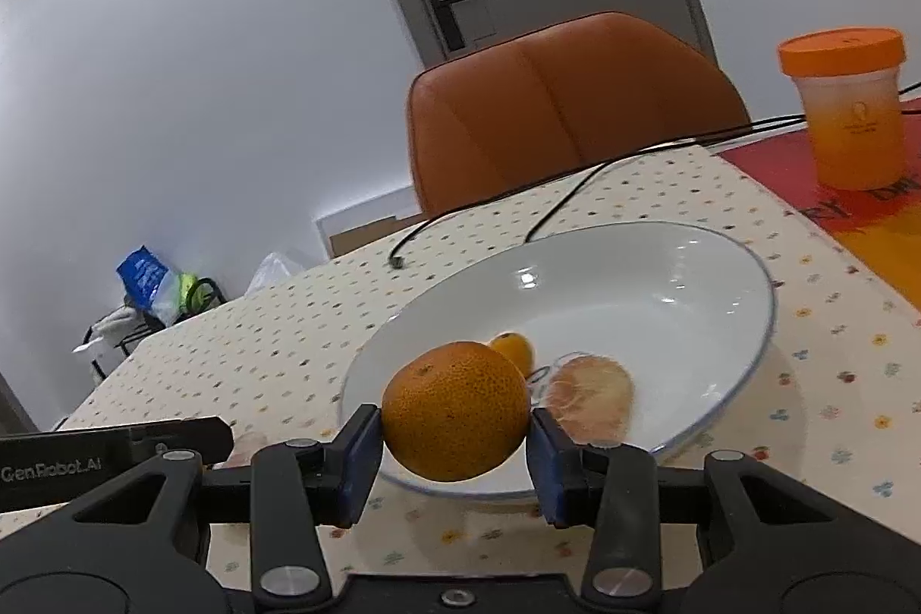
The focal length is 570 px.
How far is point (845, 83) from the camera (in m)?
0.296
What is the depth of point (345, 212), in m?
1.830
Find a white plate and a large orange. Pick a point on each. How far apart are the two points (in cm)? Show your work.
White plate: pixel (671, 300), depth ≈ 28.0 cm
Large orange: pixel (456, 410), depth ≈ 13.0 cm
Offset in the image plane ≈ 11.3 cm
Depth offset = 28.0 − 13.0 = 15.0 cm
Total distance = √(offset in the image plane² + depth offset²) = √(11.3² + 15.0²) = 18.8 cm
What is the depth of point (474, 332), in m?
0.324
